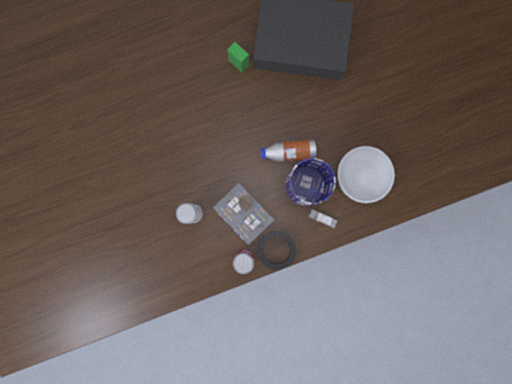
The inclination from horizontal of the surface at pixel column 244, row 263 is 0°.
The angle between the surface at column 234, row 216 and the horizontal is 0°.
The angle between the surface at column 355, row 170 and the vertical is 90°.
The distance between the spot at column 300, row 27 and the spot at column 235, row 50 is 19 centimeters.
